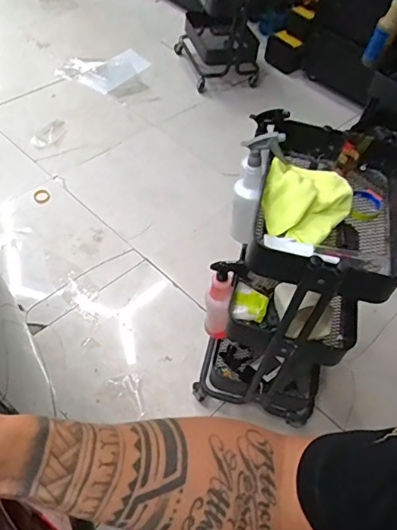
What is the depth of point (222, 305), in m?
1.22
